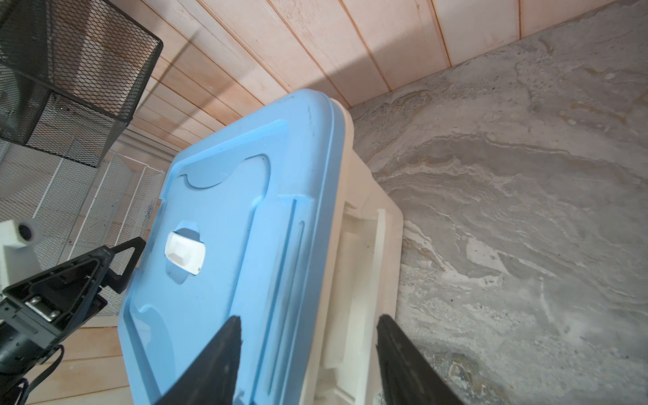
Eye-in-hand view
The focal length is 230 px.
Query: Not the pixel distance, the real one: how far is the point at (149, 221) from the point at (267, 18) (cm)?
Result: 51.5 cm.
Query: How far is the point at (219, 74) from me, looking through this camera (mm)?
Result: 379 mm.
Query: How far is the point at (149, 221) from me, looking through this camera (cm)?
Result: 56.1 cm.
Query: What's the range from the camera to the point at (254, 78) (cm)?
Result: 37.4 cm.
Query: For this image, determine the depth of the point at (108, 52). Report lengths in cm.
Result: 37.9 cm.
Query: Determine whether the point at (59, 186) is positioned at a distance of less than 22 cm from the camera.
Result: No.
